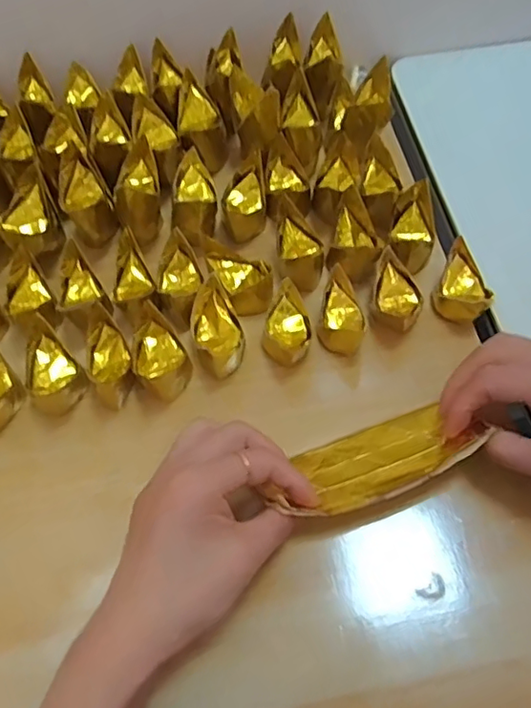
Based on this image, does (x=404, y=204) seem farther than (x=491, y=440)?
Yes

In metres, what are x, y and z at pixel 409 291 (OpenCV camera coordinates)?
(0.096, -0.042, 0.374)

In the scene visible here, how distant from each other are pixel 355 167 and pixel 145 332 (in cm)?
20.3

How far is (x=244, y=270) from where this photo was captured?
392mm

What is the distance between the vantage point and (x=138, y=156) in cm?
40.1

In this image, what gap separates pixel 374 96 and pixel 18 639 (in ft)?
1.444

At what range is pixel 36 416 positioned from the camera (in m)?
0.363

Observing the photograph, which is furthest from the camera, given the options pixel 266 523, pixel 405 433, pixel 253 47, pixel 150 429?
pixel 253 47

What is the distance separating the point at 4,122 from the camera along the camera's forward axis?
427mm

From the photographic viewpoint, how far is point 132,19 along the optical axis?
503 mm

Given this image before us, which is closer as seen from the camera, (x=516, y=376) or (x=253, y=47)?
(x=516, y=376)

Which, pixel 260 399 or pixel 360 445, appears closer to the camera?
pixel 360 445

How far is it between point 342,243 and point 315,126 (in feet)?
0.319

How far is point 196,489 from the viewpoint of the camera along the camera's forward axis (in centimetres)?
25.8

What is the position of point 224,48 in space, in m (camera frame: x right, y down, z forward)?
(-0.033, -0.248, 0.456)

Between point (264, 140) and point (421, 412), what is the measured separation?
0.233 m

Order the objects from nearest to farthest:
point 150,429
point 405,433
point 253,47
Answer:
point 405,433, point 150,429, point 253,47

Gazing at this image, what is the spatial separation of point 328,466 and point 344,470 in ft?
0.035

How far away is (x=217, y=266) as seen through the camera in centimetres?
39.3

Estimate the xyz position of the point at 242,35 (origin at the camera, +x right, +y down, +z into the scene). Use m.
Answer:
(-0.021, -0.282, 0.498)

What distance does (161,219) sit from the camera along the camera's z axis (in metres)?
0.436

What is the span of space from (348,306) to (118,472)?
183 mm

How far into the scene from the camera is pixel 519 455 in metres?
0.289
